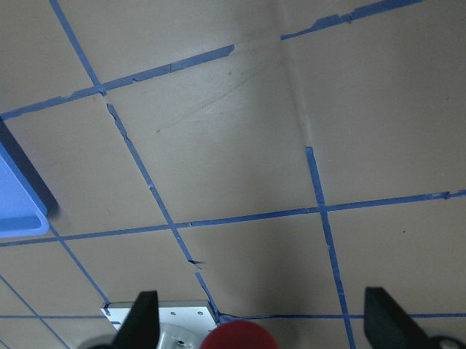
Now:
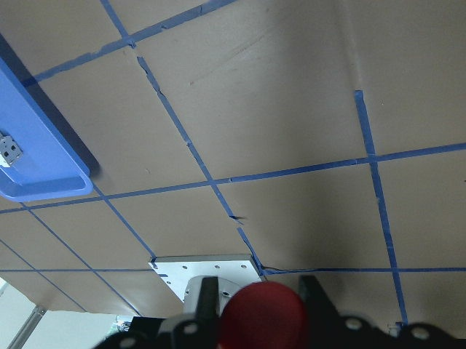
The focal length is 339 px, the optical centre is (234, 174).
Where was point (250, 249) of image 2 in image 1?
[208, 295]
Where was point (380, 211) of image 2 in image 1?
[331, 258]
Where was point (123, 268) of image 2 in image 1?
[73, 315]
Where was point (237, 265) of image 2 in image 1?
[194, 311]
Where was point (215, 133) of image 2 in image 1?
[177, 178]
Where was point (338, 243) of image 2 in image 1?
[293, 290]
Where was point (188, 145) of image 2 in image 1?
[150, 188]
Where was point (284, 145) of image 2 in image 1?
[242, 192]
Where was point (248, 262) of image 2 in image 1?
[205, 308]
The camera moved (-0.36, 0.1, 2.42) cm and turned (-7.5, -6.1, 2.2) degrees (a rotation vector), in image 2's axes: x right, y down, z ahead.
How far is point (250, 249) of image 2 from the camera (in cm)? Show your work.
Same point in image 1: (208, 295)
Lens distortion: small
Without the rotation = (208, 295) rotated by (7.5, 6.1, -2.2) degrees = (248, 247)
Parallax in x = 248 - 250 = -2 px, too small to triangulate
Depth ≈ 64.1 cm
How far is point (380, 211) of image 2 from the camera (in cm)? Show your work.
Same point in image 1: (331, 258)
Lens distortion: small
Without the rotation = (331, 258) rotated by (7.5, 6.1, -2.2) degrees = (371, 210)
Parallax in x = 371 - 380 = -9 px, too small to triangulate
Depth ≈ 49.2 cm
